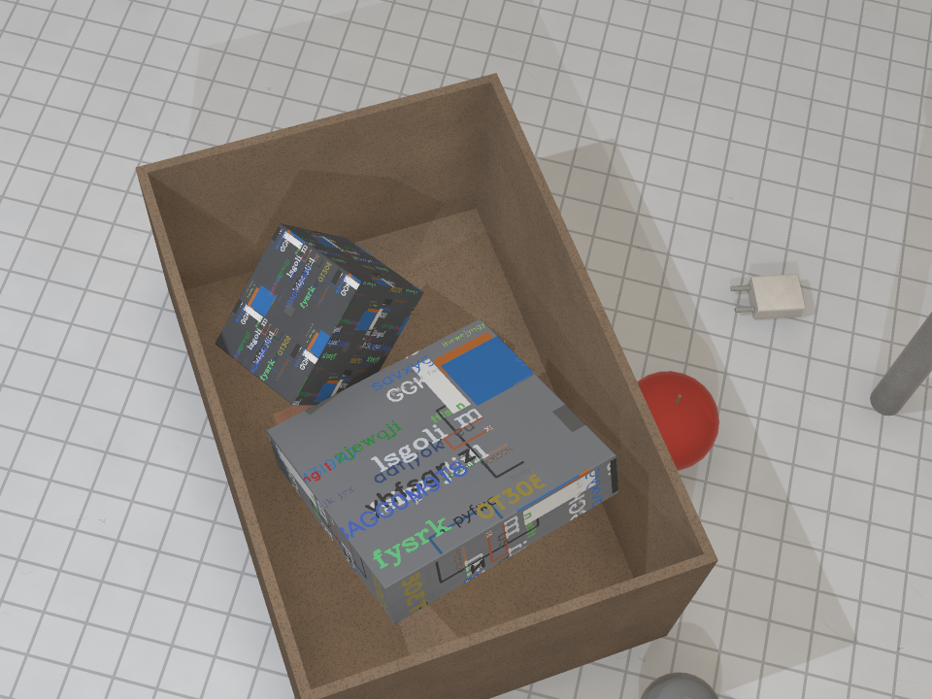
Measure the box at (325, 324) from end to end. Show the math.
Real size ≈ 10.9 cm
Edge pixels: (249, 281), (385, 359)
Size in the image = √((385 - 249)² + (359 - 281)²) = 157 px
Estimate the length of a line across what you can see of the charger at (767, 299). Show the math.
Real size ≈ 3.4 cm
Edge pixels: (766, 276), (768, 319)
Size in the image = √((768 - 766)² + (319 - 276)²) = 43 px
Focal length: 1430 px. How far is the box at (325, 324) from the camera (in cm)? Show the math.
Distance from the camera = focal length · real size / size in the image = 1430 · 10.9 / 157 = 99.3 cm
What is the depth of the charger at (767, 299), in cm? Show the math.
Distance from the camera = focal length · real size / size in the image = 1430 · 3.4 / 43 = 113.1 cm
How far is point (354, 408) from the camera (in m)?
0.939
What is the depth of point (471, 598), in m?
1.013
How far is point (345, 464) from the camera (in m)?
0.905
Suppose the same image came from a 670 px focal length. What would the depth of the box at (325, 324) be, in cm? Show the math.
Distance from the camera = focal length · real size / size in the image = 670 · 10.9 / 157 = 46.5 cm
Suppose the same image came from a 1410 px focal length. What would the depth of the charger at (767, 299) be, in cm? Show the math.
Distance from the camera = focal length · real size / size in the image = 1410 · 3.4 / 43 = 111.5 cm
